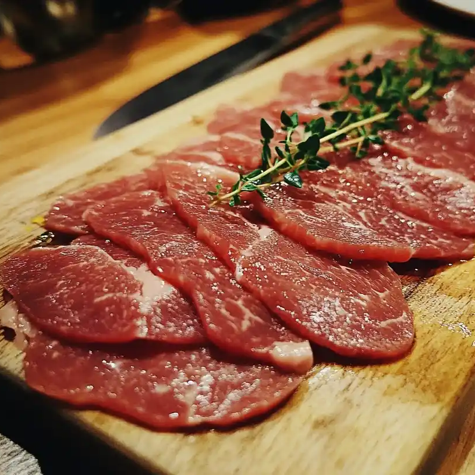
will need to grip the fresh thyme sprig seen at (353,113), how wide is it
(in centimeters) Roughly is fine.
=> 4cm.
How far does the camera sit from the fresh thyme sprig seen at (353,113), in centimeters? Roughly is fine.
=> 28cm.
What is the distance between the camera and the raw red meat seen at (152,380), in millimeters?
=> 183mm.
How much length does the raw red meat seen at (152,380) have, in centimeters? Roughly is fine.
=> 7cm.
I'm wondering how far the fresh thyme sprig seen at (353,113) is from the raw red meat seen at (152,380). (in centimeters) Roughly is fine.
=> 15cm.
